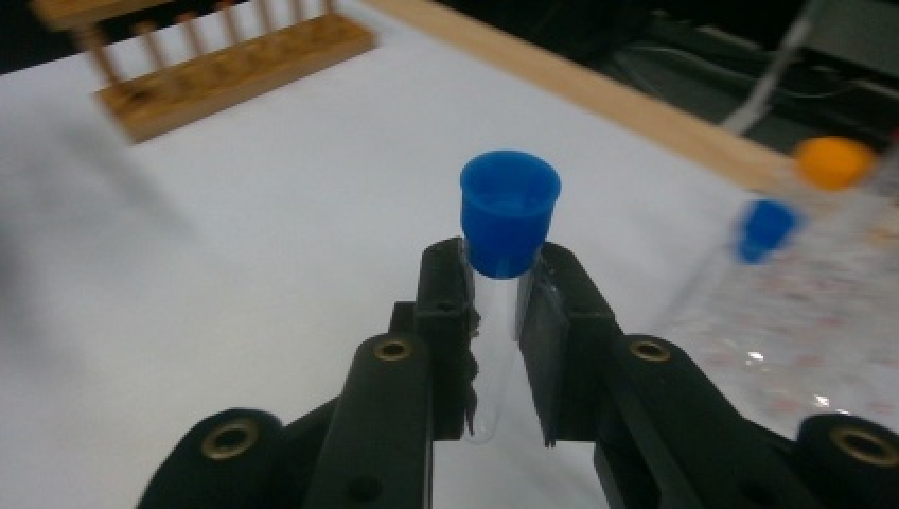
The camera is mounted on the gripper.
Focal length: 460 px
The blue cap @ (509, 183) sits 0.07 m from the camera.
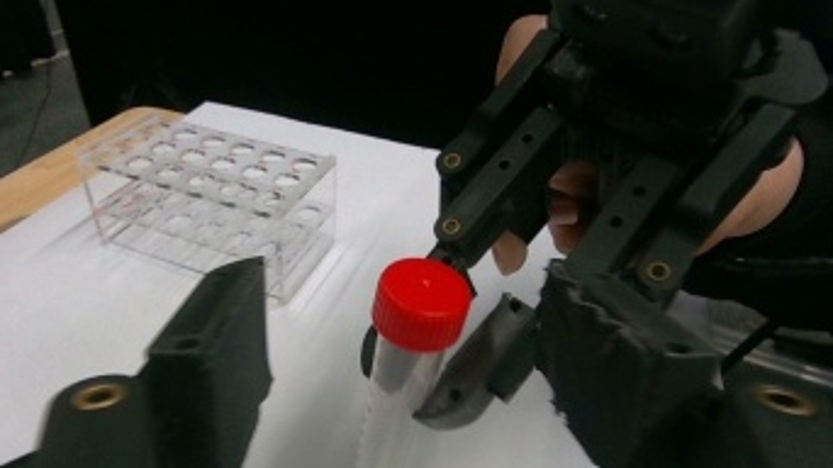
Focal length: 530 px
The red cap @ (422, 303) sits 0.11 m from the camera.
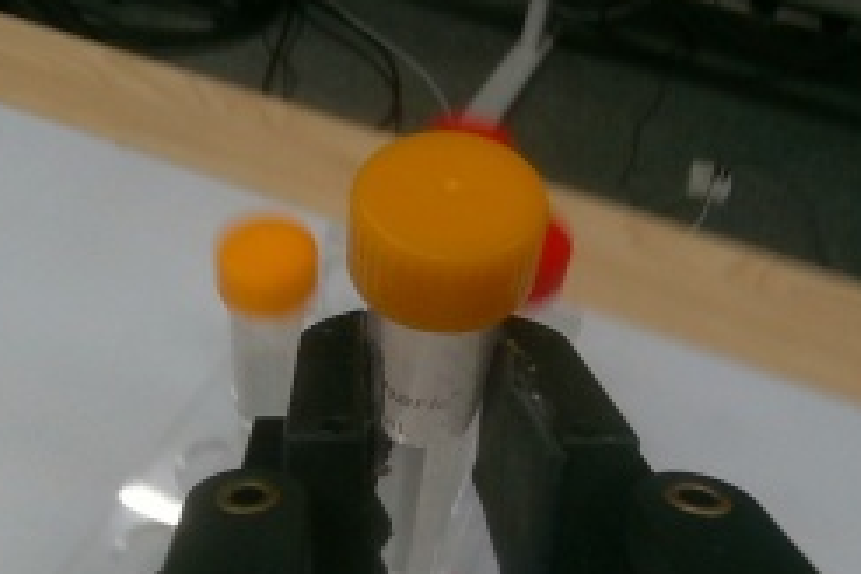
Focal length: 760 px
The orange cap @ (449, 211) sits 0.06 m from the camera.
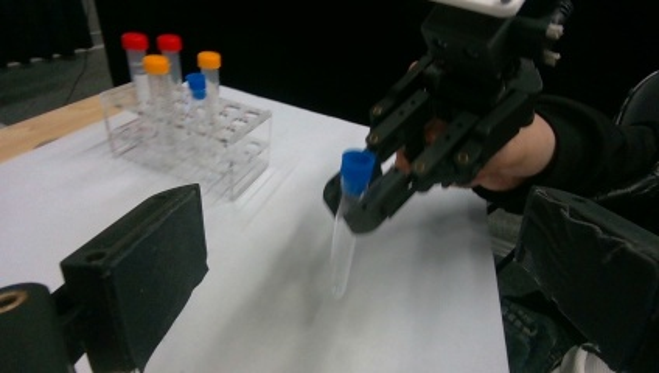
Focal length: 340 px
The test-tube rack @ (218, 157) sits 0.34 m from the camera.
